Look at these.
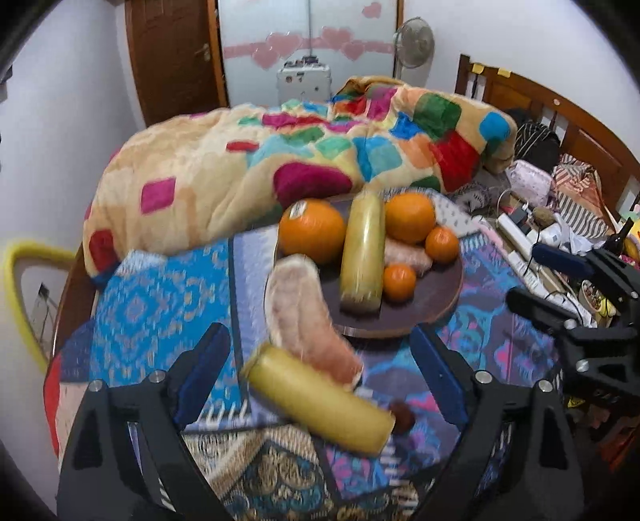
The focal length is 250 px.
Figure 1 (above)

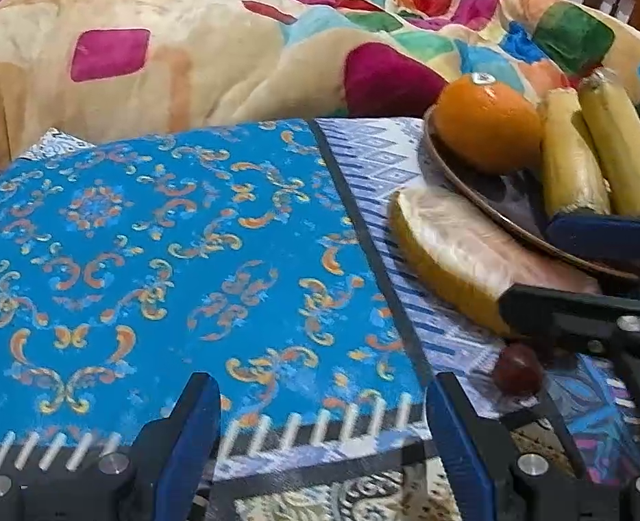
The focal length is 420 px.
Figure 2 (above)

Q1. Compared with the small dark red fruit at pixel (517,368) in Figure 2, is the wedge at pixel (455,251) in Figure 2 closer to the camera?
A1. No.

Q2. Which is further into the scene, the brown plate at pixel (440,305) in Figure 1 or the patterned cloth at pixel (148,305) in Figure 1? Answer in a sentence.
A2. The farther one is the patterned cloth.

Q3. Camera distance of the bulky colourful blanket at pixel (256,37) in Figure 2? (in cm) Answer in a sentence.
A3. I'd say 44.6cm.

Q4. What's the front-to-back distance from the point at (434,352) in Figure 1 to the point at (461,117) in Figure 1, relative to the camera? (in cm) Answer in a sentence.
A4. The point at (461,117) in Figure 1 is 41.3cm farther back.

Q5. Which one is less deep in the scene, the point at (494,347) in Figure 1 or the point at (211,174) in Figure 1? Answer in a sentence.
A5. The point at (494,347) in Figure 1 is nearer the lens.

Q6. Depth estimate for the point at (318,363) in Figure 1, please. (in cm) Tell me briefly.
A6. 16.9cm from the camera.

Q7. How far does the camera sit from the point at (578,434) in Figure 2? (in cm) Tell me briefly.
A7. 13.4cm from the camera.

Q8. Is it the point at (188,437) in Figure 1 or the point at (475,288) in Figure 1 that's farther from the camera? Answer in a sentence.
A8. The point at (475,288) in Figure 1, it's more distant.

